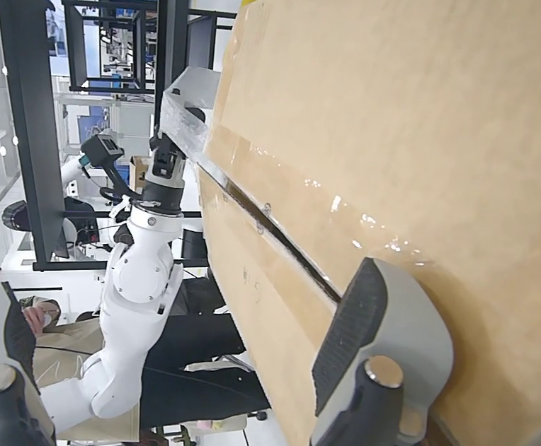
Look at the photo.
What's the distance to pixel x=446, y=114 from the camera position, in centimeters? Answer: 10.1
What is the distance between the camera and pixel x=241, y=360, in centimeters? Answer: 107.0
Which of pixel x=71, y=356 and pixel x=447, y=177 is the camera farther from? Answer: pixel x=71, y=356
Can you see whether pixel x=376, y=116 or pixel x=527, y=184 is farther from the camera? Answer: pixel x=376, y=116
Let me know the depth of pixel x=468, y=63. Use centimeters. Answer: 9.7
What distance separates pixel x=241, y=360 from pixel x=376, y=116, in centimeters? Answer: 106.9
